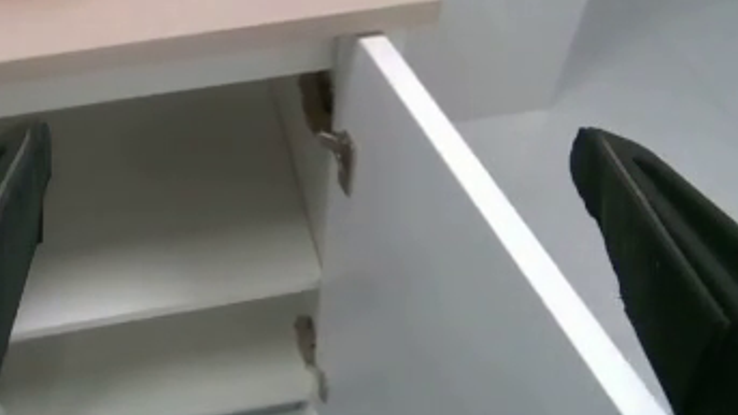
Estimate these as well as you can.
Q: Give me the depth of the spot at column 519, row 297. Give it in centimetres. Tell me briefly.
A: About 39.3 centimetres.
Q: I'm wondering how far the white cabinet door at column 504, row 338 is from the spot at column 239, row 179. Give it in centimetres. Tell me briefly.
A: About 46.7 centimetres, straight-line.
Q: Compute the norm of the vector from the spot at column 603, row 5 to the spot at column 450, row 39. Give it in centimetres. Tell me briefly.
A: Approximately 61.9 centimetres.
Q: Tell me how far into the scene the white cabinet door at column 504, row 338 sits, measured from the camera. Give it in centimetres. Tell me briefly.
A: Estimated at 42.2 centimetres.
Q: Camera-wise, the spot at column 239, row 179 or the spot at column 511, row 31, which is closer? Tell me briefly.
A: The spot at column 239, row 179.
Q: Going by depth from the camera, is the spot at column 450, row 39 the nearer one relative to the spot at column 603, row 5? Return a boolean.
A: true
Q: Guess how far the spot at column 450, row 278 is from the lens. Give it in centimetres. Tell me briefly.
A: Looks like 46.3 centimetres.
